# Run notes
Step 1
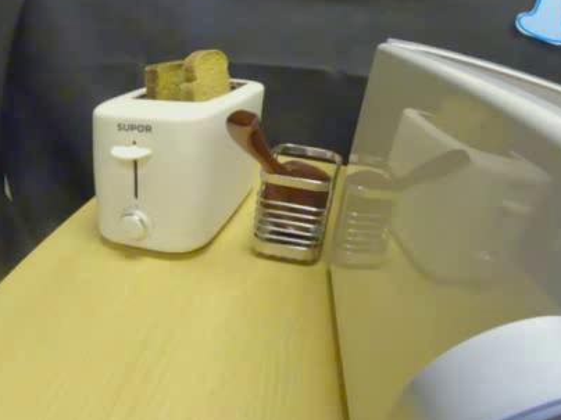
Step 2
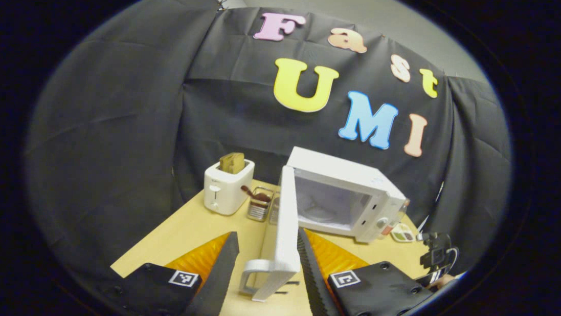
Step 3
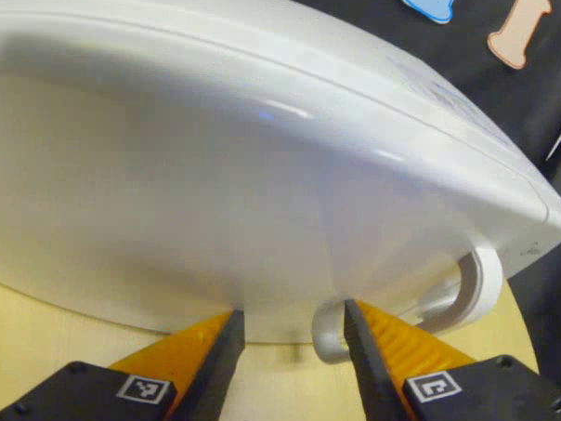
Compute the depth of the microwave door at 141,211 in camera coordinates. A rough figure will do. 9 cm
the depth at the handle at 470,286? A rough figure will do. 11 cm
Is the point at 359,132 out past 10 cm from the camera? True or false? false
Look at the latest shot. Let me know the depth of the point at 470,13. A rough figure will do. 42 cm
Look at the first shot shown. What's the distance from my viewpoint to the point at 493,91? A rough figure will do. 15 cm
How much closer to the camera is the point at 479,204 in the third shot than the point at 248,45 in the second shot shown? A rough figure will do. 63 cm
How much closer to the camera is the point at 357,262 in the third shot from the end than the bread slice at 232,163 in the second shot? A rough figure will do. 26 cm
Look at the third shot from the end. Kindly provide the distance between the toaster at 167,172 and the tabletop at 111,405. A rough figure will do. 23 cm
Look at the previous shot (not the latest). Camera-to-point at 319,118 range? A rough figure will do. 86 cm
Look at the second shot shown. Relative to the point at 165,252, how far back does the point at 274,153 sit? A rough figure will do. 60 cm
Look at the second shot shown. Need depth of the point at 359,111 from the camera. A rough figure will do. 85 cm
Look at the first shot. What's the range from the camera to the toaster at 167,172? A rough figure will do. 40 cm
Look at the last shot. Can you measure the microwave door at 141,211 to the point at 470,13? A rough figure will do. 76 cm
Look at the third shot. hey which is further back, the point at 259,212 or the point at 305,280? the point at 305,280
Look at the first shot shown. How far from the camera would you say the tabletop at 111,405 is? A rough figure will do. 27 cm
